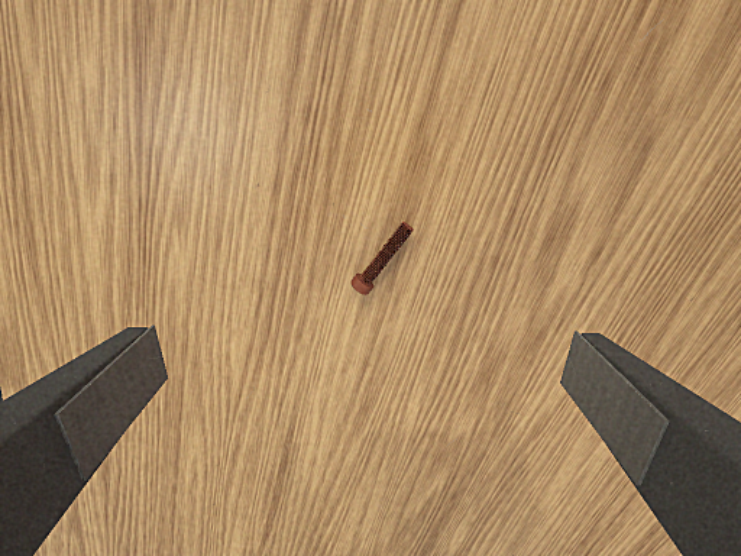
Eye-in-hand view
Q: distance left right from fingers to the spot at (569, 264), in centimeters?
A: 8.6 cm right.
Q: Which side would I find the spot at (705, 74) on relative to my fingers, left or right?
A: Hmm, right.
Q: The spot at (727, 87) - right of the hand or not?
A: Yes.
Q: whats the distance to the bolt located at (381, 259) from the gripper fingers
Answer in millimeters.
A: approx 60 mm
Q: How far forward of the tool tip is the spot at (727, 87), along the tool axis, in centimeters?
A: Around 6.5 cm forward.
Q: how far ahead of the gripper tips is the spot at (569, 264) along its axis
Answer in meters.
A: Still 0.066 m.
